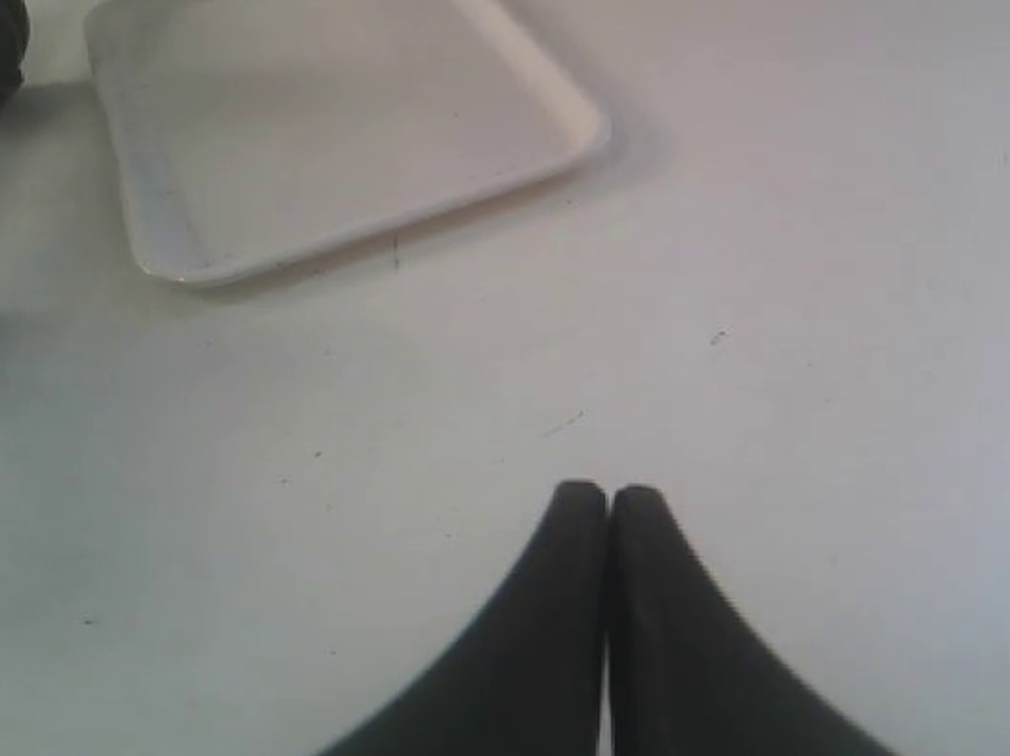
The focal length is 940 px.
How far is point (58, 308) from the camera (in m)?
0.338
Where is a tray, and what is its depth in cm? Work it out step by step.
Pixel: (312, 102)
Opposite edges: (116, 152), (544, 51)
Size in the image = sqrt((544 - 116)^2 + (152 - 51)^2) = 440 px
Actual size: about 19.0 cm
Distance = focal length * actual size / size in the image = 940 * 19.0 / 440 = 40.6 cm
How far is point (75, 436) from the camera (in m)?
0.296
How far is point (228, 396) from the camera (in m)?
0.304
